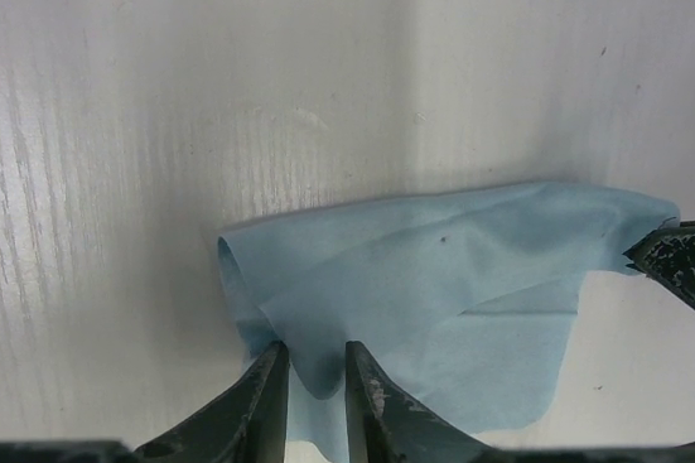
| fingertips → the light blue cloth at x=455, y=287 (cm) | 5.1 |
